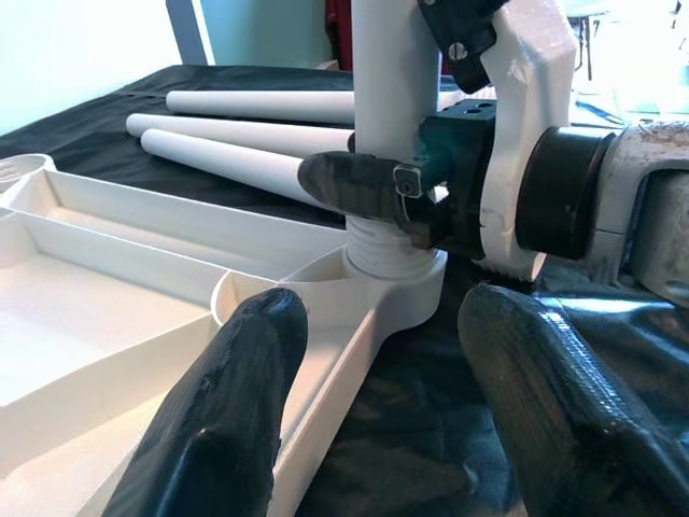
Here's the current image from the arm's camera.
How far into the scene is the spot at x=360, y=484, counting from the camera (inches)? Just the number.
6.7
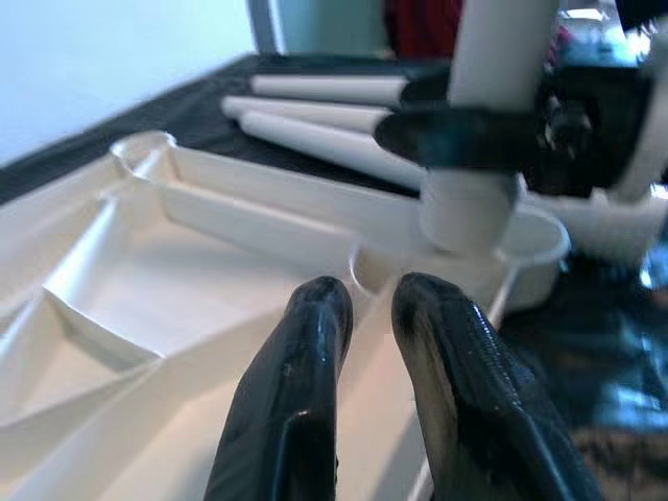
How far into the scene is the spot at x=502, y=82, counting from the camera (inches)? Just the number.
6.4
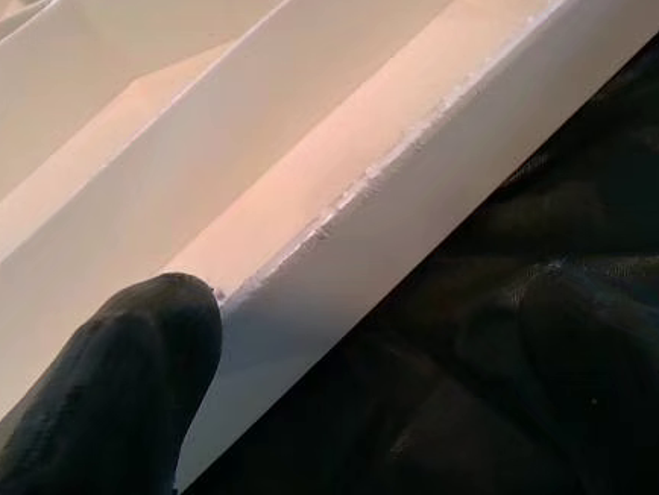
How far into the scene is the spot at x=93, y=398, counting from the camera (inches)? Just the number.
2.5
